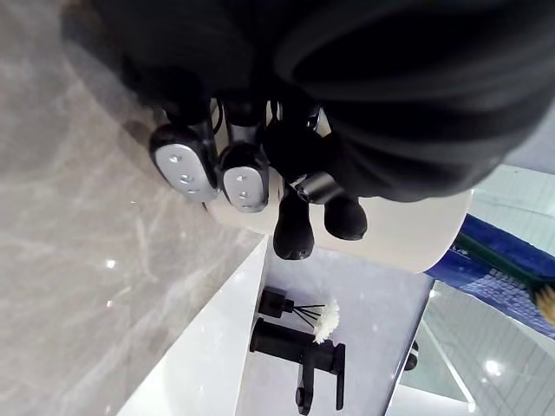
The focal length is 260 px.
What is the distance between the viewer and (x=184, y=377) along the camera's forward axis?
39.8 cm

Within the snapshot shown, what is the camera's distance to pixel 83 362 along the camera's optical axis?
0.08 meters

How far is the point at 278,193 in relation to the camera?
13.5cm

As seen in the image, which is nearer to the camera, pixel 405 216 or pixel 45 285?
pixel 45 285

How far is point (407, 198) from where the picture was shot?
6.7 cm

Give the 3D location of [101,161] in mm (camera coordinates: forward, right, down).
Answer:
(73, -51, -15)

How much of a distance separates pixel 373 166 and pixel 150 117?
0.253 feet

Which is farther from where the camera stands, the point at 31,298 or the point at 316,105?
the point at 316,105

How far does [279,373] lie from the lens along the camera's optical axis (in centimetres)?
53.4

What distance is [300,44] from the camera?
0.05 m

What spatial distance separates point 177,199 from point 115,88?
0.167ft

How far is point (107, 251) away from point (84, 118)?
0.04 metres

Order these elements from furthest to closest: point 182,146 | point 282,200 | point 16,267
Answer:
point 282,200 → point 182,146 → point 16,267

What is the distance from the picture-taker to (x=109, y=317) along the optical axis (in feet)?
0.30

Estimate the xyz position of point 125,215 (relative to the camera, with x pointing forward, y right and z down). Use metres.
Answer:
(0.087, -0.053, 0.000)

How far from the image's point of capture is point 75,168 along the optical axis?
6.6cm

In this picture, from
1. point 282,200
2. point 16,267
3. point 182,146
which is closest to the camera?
point 16,267

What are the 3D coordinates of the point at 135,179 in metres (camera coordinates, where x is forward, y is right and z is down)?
(0.088, -0.050, -0.012)

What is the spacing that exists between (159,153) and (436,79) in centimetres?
7.5

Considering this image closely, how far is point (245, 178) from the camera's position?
0.09 metres

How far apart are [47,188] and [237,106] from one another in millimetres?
52

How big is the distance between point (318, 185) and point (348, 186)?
0.034 ft
